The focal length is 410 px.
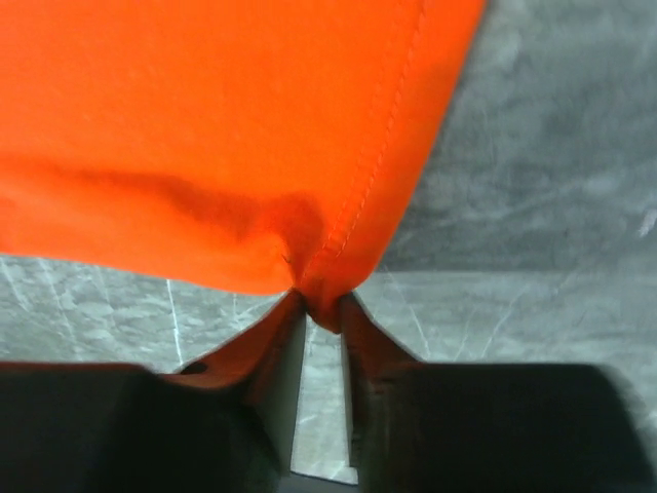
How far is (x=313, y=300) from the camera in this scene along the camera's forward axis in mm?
148

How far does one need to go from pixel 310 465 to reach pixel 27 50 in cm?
31.9

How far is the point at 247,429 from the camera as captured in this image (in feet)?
0.199

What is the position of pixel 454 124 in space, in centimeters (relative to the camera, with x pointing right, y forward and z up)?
(3.3, 11.2, 3.3)

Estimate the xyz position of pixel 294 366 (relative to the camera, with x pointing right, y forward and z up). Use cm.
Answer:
(-1.2, 11.6, -3.5)

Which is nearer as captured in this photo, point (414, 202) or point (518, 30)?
point (518, 30)

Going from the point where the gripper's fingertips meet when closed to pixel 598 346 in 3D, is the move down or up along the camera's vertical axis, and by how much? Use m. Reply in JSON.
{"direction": "down", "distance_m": 0.021}

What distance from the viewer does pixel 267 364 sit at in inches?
3.12

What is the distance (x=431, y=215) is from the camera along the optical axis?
0.133 metres

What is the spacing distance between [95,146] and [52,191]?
3.2 cm

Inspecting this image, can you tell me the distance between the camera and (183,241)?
0.157 meters

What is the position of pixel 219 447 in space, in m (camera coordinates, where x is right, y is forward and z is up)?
(-0.017, 0.057, -0.029)

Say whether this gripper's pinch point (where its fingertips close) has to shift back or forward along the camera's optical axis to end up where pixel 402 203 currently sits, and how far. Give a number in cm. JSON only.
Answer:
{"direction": "back", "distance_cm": 1.9}

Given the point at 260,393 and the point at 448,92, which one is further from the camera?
the point at 448,92

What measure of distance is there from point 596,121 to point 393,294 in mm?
91

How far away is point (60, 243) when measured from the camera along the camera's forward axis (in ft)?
0.606

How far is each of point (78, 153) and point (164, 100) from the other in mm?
48

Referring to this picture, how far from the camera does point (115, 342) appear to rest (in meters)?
0.256

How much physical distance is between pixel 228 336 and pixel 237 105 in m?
0.136

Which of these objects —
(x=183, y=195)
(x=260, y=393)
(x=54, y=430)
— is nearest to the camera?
(x=54, y=430)

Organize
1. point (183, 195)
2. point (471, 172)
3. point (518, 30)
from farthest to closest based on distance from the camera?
point (183, 195) → point (471, 172) → point (518, 30)

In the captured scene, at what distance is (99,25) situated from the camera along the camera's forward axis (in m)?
0.112

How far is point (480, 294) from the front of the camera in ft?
0.499

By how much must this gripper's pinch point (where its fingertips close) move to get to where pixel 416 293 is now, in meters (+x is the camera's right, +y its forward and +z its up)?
(0.037, 0.011, -0.001)

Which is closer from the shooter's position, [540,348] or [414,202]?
[414,202]

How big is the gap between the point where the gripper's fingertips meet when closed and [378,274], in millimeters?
24

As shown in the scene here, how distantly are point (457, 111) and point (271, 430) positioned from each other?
0.299 feet
